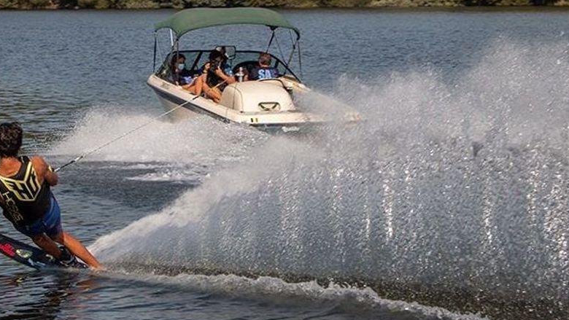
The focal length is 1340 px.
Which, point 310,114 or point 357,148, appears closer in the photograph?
point 357,148

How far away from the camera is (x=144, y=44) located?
65392mm

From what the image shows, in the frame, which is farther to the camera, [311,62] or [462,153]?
[311,62]

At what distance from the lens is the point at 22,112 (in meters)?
33.2

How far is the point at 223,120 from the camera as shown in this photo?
22745 millimetres

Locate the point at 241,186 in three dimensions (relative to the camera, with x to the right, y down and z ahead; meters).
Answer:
(-0.48, 0.29, 14.74)

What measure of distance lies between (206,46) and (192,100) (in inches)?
1411

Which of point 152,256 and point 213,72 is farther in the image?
point 213,72

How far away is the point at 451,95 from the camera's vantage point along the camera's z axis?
15959 millimetres

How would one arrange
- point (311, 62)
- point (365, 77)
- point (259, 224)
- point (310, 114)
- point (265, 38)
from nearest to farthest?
point (259, 224)
point (310, 114)
point (365, 77)
point (311, 62)
point (265, 38)

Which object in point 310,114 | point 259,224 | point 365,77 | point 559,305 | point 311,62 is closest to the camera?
point 559,305

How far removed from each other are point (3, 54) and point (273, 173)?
4680cm

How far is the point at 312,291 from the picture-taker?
13.2 m

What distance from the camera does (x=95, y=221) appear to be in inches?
702

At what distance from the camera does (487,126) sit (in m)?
13.2

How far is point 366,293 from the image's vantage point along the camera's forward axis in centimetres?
1302

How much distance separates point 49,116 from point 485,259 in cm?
2113

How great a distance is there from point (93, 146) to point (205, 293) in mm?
11794

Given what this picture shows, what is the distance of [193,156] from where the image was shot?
75.1 feet

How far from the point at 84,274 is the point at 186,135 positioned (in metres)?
9.52

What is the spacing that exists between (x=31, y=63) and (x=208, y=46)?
938 centimetres

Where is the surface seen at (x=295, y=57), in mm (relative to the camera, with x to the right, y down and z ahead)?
(410, -3957, 52018)

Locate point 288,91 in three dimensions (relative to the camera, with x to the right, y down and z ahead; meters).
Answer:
(0.07, -1.21, 23.70)
